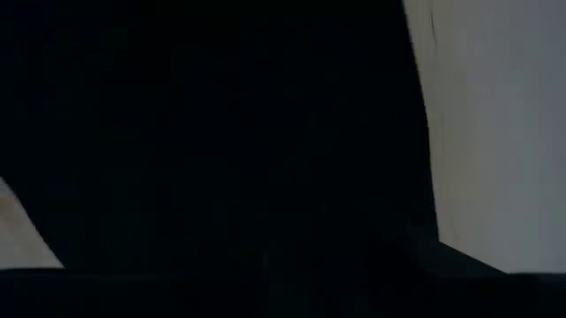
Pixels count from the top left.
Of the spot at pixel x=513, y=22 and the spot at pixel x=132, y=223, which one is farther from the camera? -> the spot at pixel x=132, y=223
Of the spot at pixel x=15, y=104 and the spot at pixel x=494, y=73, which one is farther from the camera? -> the spot at pixel x=15, y=104
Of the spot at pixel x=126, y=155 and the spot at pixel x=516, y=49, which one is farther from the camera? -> the spot at pixel x=126, y=155
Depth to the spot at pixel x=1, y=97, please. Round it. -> 6 inches
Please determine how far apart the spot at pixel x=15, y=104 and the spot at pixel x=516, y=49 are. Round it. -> 10 inches
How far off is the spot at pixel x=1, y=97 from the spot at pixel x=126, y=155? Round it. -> 3 inches
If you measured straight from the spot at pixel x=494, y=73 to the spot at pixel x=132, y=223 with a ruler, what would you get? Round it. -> 8 inches
